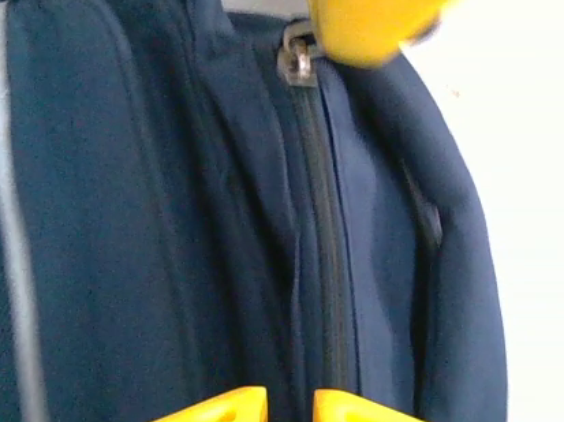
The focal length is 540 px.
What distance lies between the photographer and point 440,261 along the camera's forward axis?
5.56 inches

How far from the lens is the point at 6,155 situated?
6.88 inches

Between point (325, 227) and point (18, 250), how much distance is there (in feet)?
0.326

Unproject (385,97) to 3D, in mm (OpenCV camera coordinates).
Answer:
(28, -30, 144)

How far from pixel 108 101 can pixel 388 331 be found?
0.363 ft

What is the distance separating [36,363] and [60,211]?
4.5cm

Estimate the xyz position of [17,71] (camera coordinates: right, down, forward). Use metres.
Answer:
(-0.090, -0.047, 0.183)

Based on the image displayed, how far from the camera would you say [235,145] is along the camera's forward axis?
0.509 ft

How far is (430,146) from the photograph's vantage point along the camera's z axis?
0.471 ft

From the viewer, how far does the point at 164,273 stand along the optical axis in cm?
15.0

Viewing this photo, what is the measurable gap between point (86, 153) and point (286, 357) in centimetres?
8.8

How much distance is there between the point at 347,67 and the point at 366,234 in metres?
0.045

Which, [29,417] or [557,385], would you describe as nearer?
[29,417]

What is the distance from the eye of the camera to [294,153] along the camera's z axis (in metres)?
0.136

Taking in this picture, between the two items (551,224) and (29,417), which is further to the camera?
(551,224)

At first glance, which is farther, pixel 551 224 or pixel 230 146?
pixel 551 224

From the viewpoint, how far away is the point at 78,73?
177 mm

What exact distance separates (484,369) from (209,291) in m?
0.075

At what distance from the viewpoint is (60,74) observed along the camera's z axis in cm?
18.0

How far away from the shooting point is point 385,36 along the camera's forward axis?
0.422 ft

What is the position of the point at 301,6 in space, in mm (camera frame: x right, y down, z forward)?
(10, -101, 267)
